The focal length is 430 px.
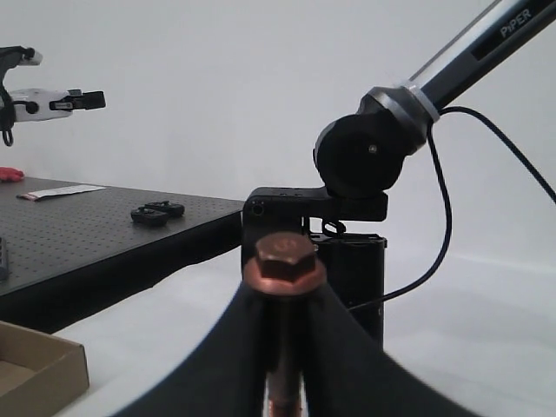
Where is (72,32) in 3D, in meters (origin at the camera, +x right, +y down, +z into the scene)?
(-0.585, -0.448, 1.230)

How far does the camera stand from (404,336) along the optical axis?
0.53m

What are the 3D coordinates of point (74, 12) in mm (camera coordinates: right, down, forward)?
(-568, -494, 1206)

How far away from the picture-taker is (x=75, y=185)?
137.2cm

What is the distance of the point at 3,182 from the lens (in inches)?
59.33

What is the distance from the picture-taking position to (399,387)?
6.7cm

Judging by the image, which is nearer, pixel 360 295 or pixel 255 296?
pixel 255 296

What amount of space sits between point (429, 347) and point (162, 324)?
0.34 metres

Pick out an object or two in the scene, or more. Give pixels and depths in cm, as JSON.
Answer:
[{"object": "bolt", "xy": [282, 260], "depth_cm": 9.4}]

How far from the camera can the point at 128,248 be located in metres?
0.74

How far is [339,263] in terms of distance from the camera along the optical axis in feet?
1.14

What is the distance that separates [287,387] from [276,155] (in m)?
0.88

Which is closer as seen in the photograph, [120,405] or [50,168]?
[120,405]

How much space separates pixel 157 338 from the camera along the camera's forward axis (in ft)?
1.81

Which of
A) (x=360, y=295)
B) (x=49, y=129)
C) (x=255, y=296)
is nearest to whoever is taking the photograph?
(x=255, y=296)

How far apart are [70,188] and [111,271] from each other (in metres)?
0.74

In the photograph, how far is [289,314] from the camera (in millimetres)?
95

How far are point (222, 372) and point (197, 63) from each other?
3.352ft
